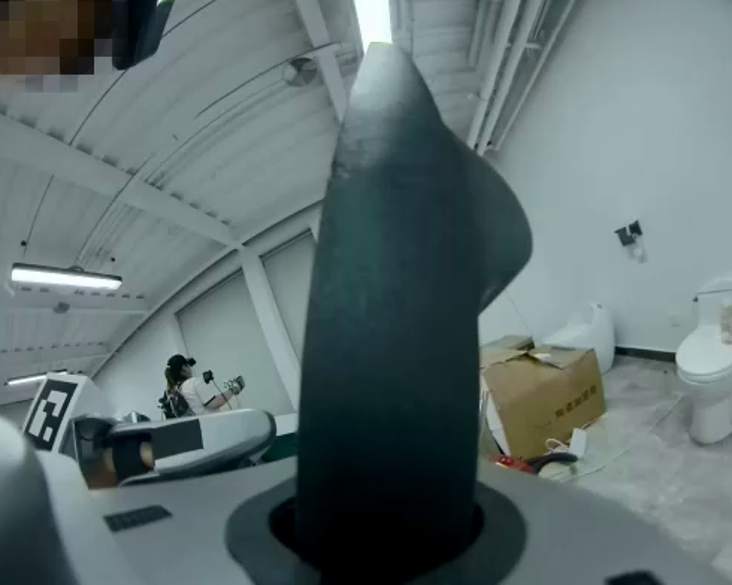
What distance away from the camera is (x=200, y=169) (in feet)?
5.60

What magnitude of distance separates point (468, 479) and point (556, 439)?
1560mm

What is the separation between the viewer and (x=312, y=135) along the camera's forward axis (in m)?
1.88

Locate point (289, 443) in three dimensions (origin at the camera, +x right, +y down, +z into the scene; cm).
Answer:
(-70.5, 130.1, 166.1)

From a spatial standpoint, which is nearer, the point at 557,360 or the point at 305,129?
the point at 557,360

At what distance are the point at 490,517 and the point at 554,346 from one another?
1901 mm

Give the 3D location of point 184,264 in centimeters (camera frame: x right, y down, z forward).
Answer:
(-239.8, -44.1, 261.8)

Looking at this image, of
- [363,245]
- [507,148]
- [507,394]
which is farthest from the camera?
[507,148]

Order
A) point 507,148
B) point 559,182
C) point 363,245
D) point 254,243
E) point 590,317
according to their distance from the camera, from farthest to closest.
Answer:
point 254,243, point 507,148, point 559,182, point 590,317, point 363,245

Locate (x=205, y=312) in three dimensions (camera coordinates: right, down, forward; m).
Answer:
(-2.238, 0.212, 2.816)

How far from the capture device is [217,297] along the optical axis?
2.81 meters

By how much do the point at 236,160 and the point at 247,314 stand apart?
5.648 feet

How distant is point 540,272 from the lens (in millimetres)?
1997

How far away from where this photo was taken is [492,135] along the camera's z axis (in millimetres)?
2161

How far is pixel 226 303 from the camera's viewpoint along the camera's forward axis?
2763 millimetres

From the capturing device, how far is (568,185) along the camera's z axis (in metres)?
1.48

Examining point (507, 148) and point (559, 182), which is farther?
point (507, 148)

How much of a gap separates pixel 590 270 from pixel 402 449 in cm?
246.4

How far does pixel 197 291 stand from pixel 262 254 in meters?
1.09

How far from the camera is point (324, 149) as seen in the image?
207.8cm

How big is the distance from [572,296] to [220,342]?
4172 mm

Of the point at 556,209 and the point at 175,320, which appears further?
the point at 175,320

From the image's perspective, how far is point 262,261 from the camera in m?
2.80
